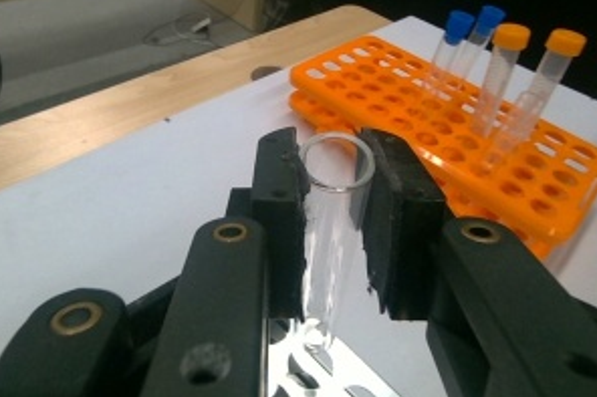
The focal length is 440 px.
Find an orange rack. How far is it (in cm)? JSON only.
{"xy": [360, 91], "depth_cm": 36.7}
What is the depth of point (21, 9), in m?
1.935
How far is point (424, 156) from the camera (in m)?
0.314
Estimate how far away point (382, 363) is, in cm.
24.9
